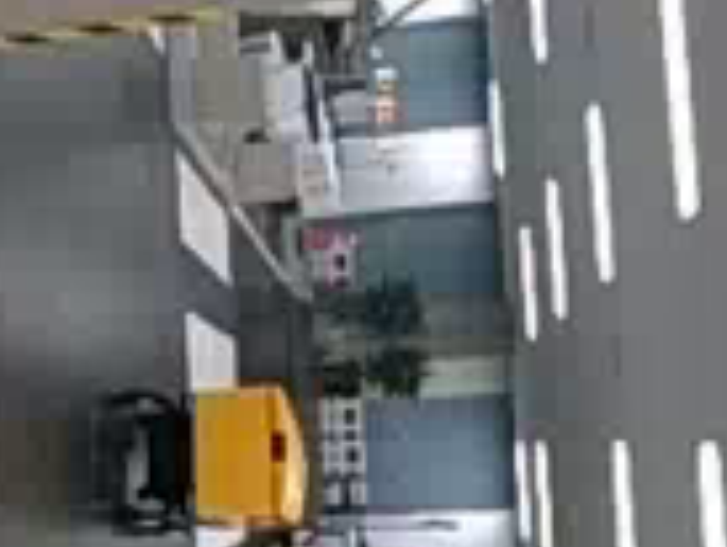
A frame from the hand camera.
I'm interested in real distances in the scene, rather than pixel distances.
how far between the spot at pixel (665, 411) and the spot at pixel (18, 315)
approximately 463 cm
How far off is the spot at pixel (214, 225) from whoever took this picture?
approximately 796 cm
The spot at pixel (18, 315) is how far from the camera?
approximately 358 cm
